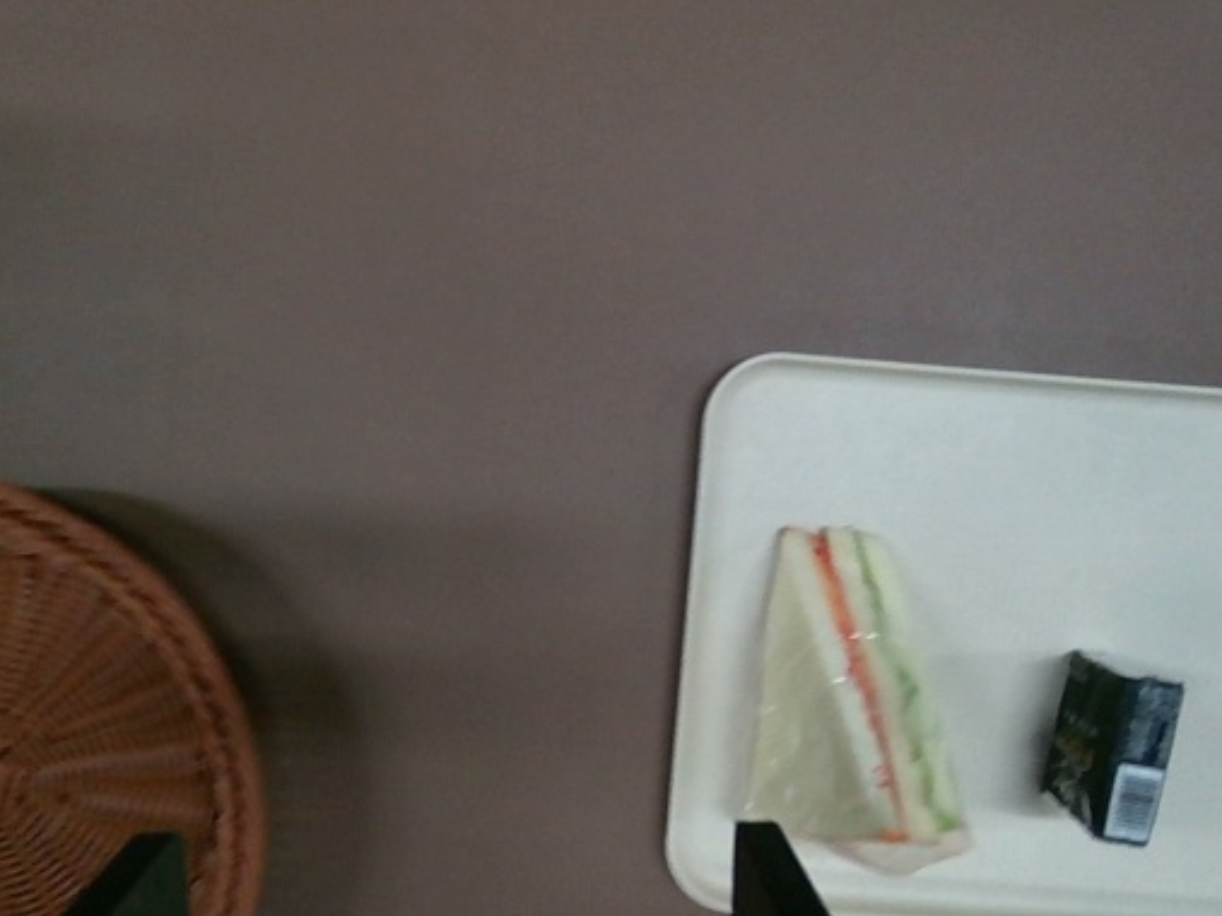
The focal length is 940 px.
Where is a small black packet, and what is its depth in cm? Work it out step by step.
Position in the image: (1107, 755)
Edges: (1091, 831), (1126, 676)
Span in the image = √((1126 − 1091)² + (831 − 676)²) = 159 px
Real span ≈ 6.9 cm
Depth = focal length × real span ÷ span in the image = 940 × 6.9 ÷ 159 = 40.8 cm
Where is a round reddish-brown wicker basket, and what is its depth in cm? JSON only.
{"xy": [27, 705], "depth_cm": 43.5}
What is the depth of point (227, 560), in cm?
44.6
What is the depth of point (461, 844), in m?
0.458
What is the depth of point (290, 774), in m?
0.455
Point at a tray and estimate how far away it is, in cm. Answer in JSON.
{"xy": [1146, 524], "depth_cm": 43.9}
